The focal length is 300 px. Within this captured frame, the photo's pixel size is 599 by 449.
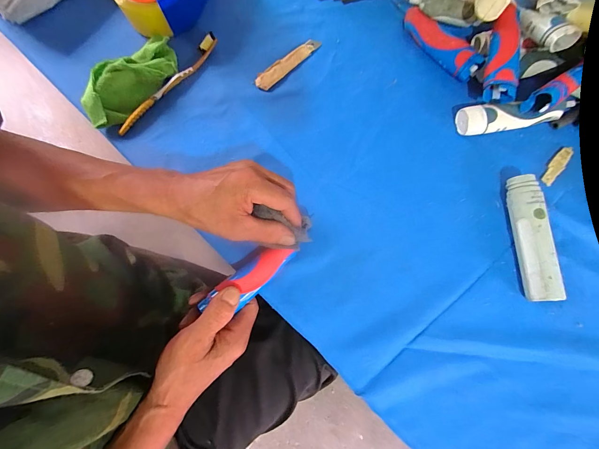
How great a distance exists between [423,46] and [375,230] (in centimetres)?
26.5

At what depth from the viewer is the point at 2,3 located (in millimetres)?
389

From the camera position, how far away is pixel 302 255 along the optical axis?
35.2 centimetres

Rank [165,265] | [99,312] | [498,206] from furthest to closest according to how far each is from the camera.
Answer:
1. [165,265]
2. [498,206]
3. [99,312]

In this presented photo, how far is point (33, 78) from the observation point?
133.2 centimetres

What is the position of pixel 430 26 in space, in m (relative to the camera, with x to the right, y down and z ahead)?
(0.177, -0.268, 0.400)

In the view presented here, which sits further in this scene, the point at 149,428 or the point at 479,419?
the point at 479,419

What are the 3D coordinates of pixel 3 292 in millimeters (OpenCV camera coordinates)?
(-224, 52, 224)

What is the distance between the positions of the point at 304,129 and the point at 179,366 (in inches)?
12.06

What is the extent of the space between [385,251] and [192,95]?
327mm

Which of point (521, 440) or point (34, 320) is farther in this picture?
point (521, 440)

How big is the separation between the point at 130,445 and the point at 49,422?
0.085 meters

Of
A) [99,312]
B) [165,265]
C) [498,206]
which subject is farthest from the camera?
[165,265]

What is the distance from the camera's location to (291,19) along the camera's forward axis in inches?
16.96

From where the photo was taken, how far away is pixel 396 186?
1.233ft

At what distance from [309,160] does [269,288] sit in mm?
168

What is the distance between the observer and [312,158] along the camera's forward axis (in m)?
0.384

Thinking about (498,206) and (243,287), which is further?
(498,206)

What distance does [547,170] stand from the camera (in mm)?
372

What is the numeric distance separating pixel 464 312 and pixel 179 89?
0.457 meters

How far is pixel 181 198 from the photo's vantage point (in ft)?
0.953

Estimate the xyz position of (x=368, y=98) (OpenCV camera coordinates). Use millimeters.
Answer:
(94, -172, 403)

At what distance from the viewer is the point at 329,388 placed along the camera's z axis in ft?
2.875
